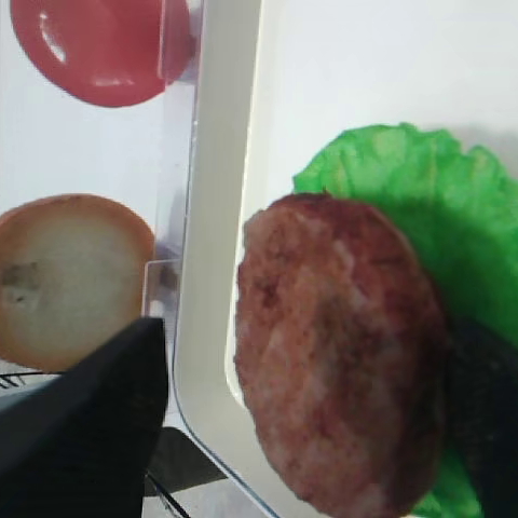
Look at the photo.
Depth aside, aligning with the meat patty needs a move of 0.9 cm to the right and 0.3 cm up.
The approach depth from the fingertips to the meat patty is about 0.8 cm.
